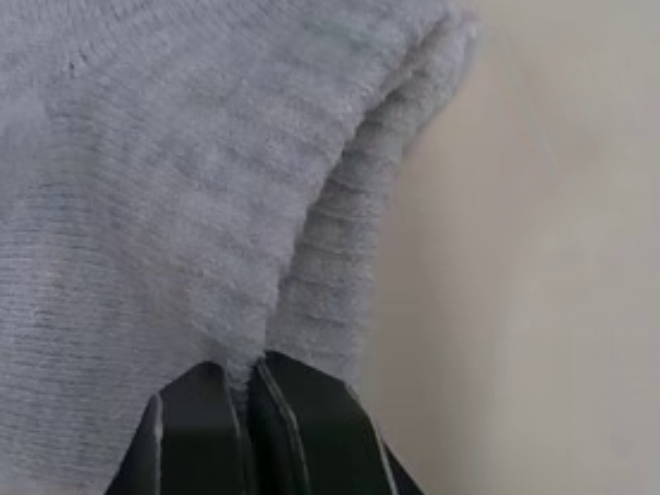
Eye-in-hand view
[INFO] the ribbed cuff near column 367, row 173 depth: 11cm
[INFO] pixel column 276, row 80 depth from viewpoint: 11cm
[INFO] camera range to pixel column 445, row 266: 12cm
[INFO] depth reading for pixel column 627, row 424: 11cm
